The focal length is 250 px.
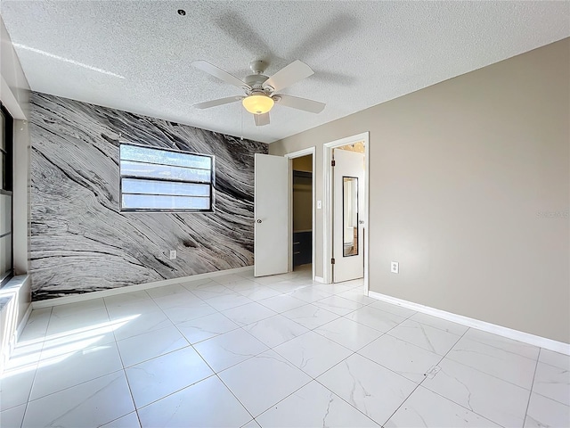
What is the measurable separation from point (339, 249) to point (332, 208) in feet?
2.09

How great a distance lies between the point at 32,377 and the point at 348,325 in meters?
2.38

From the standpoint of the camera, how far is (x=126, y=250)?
11.0ft

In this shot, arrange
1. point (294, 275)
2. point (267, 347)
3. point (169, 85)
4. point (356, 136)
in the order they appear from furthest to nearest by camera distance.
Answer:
1. point (294, 275)
2. point (356, 136)
3. point (169, 85)
4. point (267, 347)

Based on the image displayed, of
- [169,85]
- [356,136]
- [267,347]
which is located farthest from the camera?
[356,136]

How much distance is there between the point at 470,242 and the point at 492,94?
1.33 meters

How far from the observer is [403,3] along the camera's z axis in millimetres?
1570

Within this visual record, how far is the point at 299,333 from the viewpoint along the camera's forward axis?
7.40 feet

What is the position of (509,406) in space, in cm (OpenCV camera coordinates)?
(125, 107, 141)

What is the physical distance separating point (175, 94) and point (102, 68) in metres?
0.66

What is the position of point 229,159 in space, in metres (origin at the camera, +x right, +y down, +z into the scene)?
(-0.96, -0.95, 4.38)

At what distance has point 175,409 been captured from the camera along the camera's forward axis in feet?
4.58

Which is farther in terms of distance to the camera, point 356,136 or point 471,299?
point 356,136

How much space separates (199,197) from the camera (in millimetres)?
4102

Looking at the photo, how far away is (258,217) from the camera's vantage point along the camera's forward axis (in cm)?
415

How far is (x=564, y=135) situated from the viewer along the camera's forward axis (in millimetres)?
1901

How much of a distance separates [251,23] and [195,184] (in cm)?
273

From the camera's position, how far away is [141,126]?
3.48 m

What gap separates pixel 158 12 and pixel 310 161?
413 centimetres

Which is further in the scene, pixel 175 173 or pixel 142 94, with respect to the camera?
pixel 175 173

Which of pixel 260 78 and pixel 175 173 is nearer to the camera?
pixel 260 78

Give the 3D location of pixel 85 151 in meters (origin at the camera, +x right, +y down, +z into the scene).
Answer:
(-2.42, -0.76, 3.07)

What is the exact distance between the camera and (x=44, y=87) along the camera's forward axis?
2.69 metres
